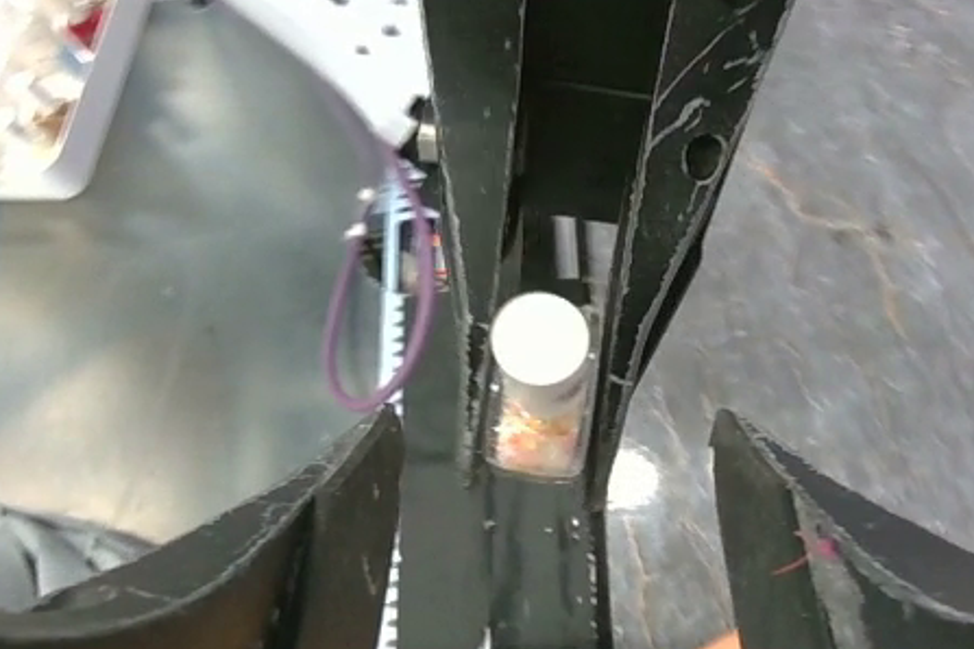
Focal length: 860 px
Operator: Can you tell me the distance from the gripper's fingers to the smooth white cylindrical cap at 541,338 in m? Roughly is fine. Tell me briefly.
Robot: Approximately 0.02 meters.
